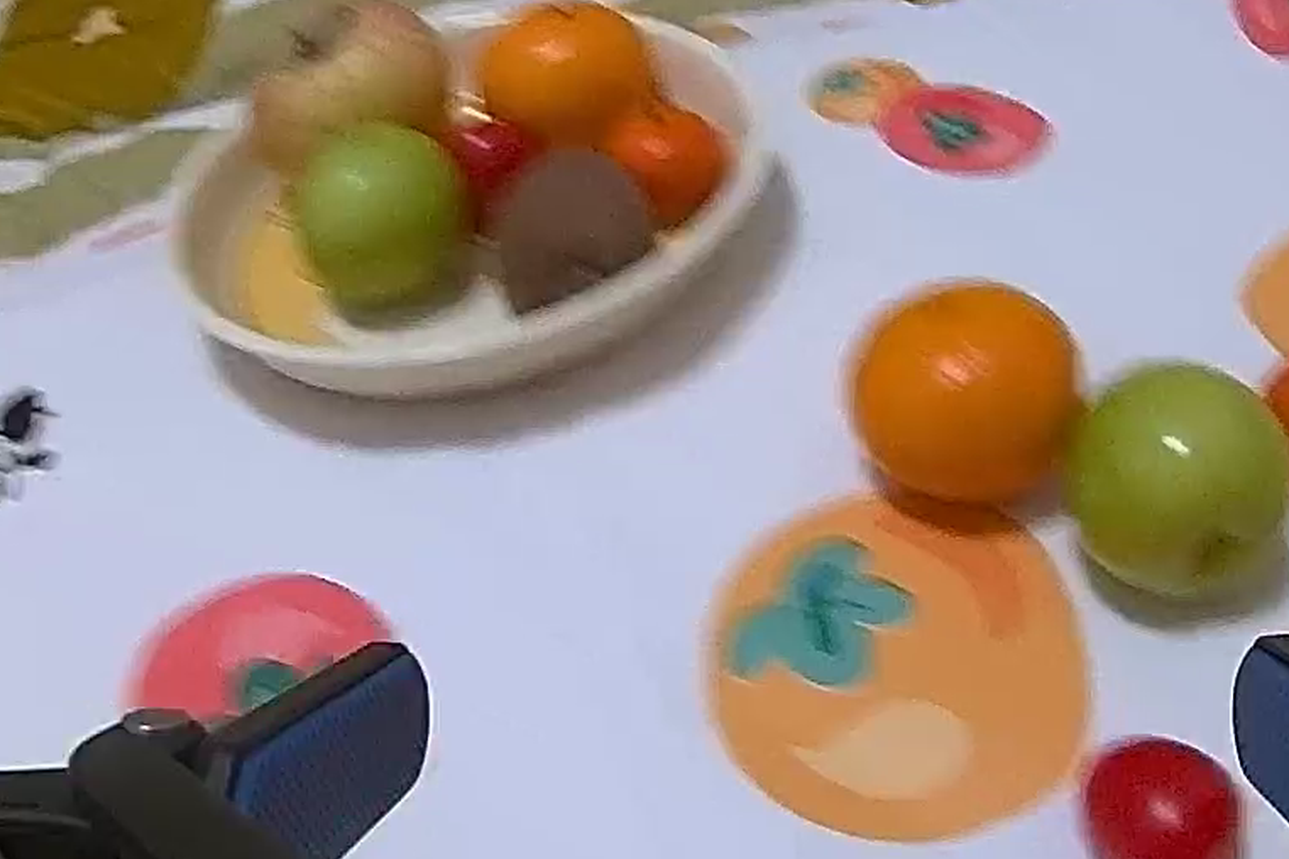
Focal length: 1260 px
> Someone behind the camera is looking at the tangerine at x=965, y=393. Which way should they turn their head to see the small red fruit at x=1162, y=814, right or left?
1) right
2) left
1
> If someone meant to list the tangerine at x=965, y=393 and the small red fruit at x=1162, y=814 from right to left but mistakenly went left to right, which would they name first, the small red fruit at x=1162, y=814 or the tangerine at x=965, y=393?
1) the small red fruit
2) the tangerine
2
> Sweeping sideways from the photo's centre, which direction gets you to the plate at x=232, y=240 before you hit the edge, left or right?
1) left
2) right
1
